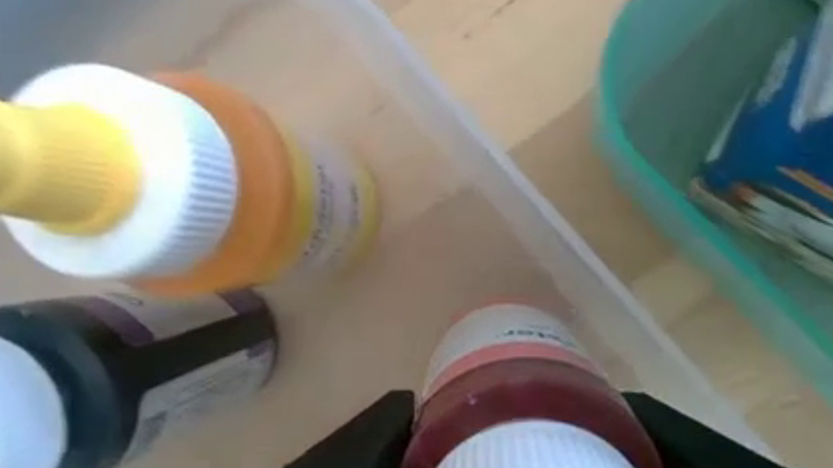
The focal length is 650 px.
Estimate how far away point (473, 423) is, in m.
0.076
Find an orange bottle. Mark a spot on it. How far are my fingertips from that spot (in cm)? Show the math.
Where the fingertips would meet: pixel (514, 420), depth ≈ 11.0 cm
Orange bottle: pixel (154, 190), depth ≈ 7.8 cm
Ahead = object depth − fingertip depth = 7.8 − 11.0 = -3.2 cm
Right of the fingertips ≈ -4.7 cm
Down from the fingertips ≈ -3.3 cm
Straight-line distance = √(ahead² + right² + down²) = √((-3.2)² + (-4.7)² + (-3.3)²) = 6.6 cm
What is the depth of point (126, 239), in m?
0.079
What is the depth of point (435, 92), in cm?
16.9
